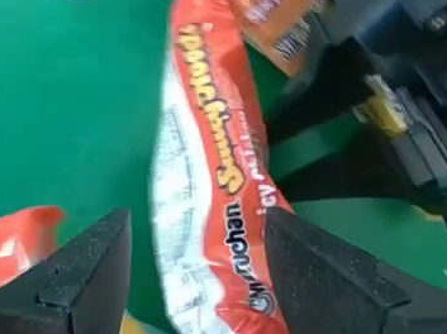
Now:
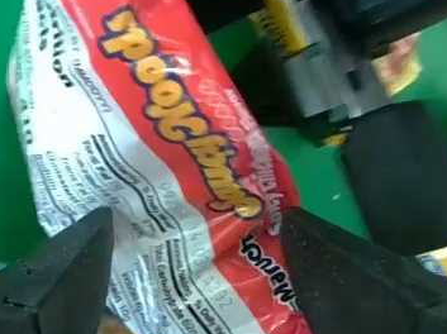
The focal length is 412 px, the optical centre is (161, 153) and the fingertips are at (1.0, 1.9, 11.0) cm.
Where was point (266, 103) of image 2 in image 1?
[369, 175]
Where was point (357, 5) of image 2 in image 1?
out of view
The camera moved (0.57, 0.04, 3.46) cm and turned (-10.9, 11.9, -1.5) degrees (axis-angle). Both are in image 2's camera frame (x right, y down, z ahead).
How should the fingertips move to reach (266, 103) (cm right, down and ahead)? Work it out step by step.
Match in image 1: (369, 175)
Lens distortion: small
Without the rotation = (369, 175) rotated by (10.9, -11.9, 1.5) degrees = (272, 101)
Parallax in x = 272 - 266 = 6 px, too small to triangulate
Depth by eye ≈ 15.8 cm
Right of the camera = (x - centre x) * depth / focal length = (266 - 161) * 15.8 / 412 = 4.0 cm
Down from the camera = (y - centre y) * depth / focal length = (103 - 153) * 15.8 / 412 = -1.9 cm
From the fingertips = (right, down, depth) - fingertips = (4.0, -1.9, 15.8) - (1.0, 1.9, 11.0) = (3.0, -3.8, 4.8) cm
Would closing now pinch that exact spot? no
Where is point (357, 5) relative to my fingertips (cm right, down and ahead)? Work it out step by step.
Match in image 1: out of view, so can't triangulate
Depth by eye ≈ 12.6 cm
Right of the camera = (x - centre x) * depth / focal length = (357 - 161) * 12.6 / 412 = 6.0 cm
Down from the camera = (y - centre y) * depth / focal length = (5 - 153) * 12.6 / 412 = -4.5 cm
From the fingertips = (right, down, depth) - fingertips = (6.0, -4.5, 12.6) - (1.0, 1.9, 11.0) = (5.0, -6.4, 1.6) cm
Would closing now pinch that exact spot? no
